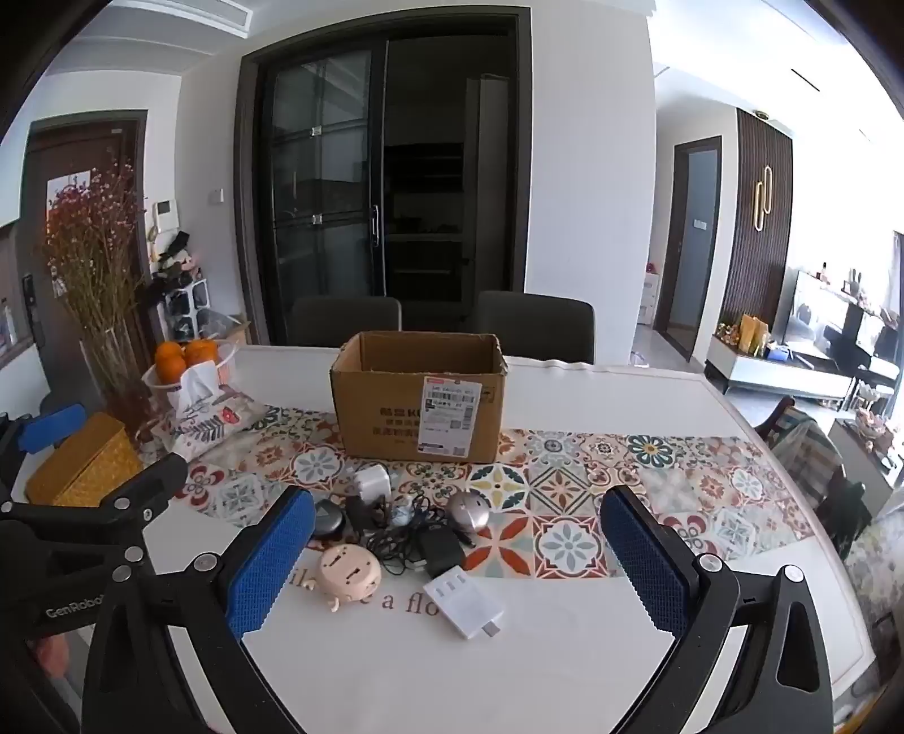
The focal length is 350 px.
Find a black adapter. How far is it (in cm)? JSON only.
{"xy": [441, 550], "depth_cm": 35.3}
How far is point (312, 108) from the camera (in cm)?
126.8
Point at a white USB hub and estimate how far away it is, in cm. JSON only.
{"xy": [465, 609], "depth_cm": 29.9}
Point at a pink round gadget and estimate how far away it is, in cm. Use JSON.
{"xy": [344, 574], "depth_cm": 30.9}
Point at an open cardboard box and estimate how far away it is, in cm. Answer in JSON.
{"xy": [414, 411], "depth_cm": 47.2}
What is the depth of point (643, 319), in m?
3.447
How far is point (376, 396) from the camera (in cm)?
46.7
